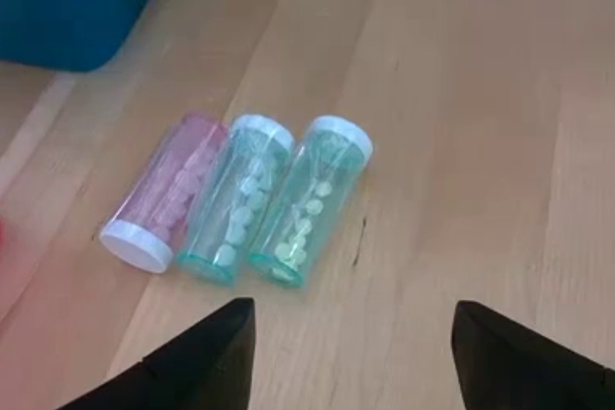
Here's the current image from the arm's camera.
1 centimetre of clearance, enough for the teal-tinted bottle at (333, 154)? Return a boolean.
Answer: False
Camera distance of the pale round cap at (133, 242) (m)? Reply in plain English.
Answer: In this image, the depth of the pale round cap at (133, 242) is roughly 0.186 metres.
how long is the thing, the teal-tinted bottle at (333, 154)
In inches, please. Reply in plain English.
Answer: The actual length of the teal-tinted bottle at (333, 154) is close to 2.6 inches.
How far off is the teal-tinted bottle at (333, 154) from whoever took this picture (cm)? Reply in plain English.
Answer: Seen from the camera, the teal-tinted bottle at (333, 154) lies at a depth of 19.9 centimetres.
